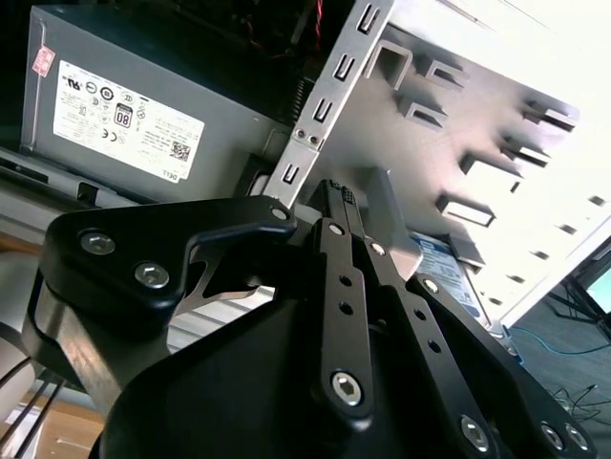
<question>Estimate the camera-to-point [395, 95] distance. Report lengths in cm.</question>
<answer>Roughly 33.9 centimeters.</answer>
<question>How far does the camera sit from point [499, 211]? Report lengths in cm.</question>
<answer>Roughly 39.5 centimeters.</answer>
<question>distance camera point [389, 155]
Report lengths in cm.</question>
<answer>Roughly 36.9 centimeters.</answer>
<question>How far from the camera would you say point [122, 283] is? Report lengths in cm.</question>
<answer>Roughly 7.0 centimeters.</answer>
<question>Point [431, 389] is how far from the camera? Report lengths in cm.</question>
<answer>Roughly 7.2 centimeters.</answer>
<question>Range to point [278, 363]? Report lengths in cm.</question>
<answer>Roughly 7.2 centimeters.</answer>
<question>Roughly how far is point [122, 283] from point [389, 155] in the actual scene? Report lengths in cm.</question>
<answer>Roughly 33.1 centimeters.</answer>
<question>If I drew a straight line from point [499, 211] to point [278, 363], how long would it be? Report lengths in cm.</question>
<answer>Roughly 38.8 centimeters.</answer>
